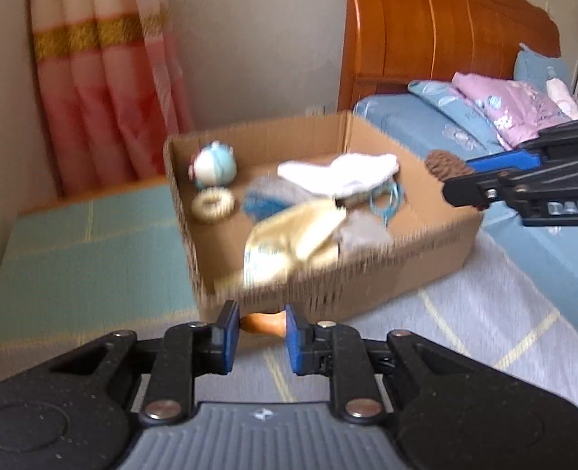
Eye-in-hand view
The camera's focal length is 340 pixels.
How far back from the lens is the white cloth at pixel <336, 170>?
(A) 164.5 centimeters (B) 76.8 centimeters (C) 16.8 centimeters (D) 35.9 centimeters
D
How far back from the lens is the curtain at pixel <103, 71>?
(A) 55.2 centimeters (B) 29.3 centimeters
A
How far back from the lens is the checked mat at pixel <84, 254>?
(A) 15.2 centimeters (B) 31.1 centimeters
B
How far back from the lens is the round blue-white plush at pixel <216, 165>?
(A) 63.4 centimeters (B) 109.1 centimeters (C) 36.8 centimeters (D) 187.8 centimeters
C
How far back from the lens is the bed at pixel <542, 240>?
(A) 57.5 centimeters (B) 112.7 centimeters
A
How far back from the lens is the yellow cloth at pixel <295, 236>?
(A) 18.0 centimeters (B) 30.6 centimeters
B
